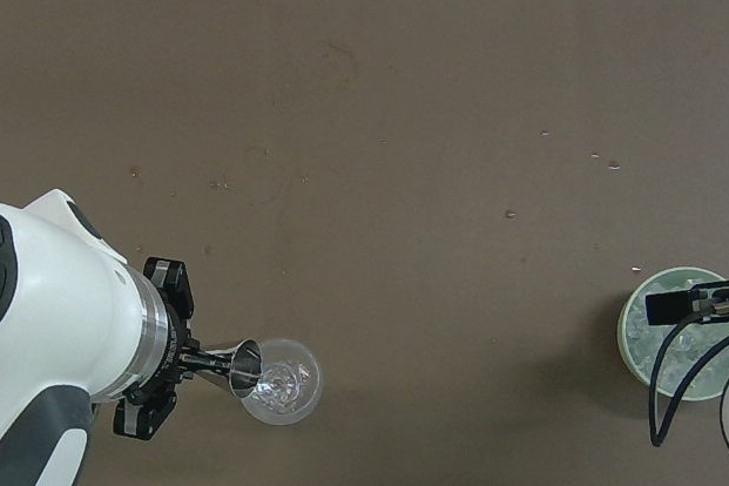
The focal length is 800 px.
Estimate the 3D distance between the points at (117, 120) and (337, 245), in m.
0.277
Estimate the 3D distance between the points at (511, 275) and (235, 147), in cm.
32.8
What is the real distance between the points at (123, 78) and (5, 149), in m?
0.152
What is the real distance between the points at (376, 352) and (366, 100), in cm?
27.9
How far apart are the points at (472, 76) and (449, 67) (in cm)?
2.8
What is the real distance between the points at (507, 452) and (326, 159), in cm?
36.8
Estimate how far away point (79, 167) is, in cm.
87.9
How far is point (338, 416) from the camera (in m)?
0.845
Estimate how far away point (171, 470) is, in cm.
83.9
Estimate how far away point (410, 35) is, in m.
0.891
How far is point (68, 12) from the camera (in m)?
0.892
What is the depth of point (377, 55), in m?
0.889
